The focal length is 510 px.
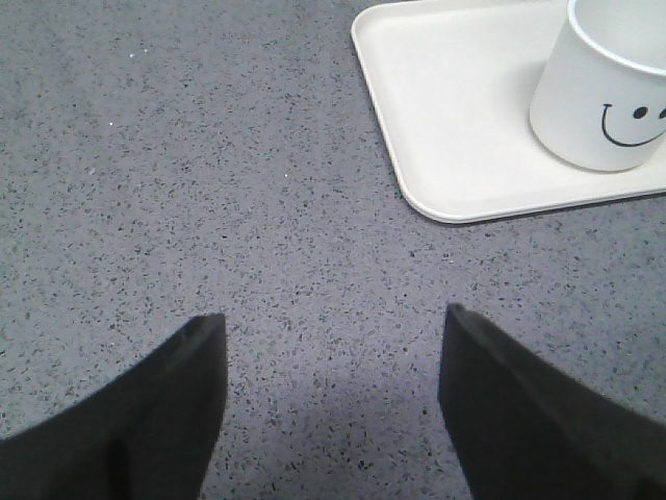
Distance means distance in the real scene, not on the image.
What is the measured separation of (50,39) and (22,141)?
0.367 ft

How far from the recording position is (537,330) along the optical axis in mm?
283

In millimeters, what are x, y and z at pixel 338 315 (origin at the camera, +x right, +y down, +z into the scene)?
(3, 50, 288)

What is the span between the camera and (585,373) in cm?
27.1

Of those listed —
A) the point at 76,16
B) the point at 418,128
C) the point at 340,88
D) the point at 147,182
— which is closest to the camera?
the point at 147,182

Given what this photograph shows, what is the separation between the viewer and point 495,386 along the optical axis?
90 mm

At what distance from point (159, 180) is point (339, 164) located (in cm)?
12.0

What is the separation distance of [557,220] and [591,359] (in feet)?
0.29

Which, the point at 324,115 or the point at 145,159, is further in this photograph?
the point at 324,115

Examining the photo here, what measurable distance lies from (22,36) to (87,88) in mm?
91

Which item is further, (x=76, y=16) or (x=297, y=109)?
(x=76, y=16)

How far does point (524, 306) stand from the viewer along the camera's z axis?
0.29 metres

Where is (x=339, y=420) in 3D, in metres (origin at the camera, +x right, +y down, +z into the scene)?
(0.003, 0.097, 0.257)

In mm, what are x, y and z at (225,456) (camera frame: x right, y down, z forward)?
(-52, 110, 247)

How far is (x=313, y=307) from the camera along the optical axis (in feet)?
0.95

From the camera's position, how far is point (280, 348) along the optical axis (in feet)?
0.91

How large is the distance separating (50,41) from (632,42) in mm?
432

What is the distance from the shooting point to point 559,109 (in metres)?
0.33

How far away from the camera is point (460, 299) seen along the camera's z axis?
293mm

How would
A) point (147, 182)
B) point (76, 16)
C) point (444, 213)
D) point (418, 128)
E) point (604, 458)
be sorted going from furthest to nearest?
point (76, 16) > point (418, 128) > point (147, 182) > point (444, 213) > point (604, 458)

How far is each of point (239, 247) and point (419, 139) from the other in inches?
5.83

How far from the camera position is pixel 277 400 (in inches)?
10.30

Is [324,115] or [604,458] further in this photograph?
[324,115]
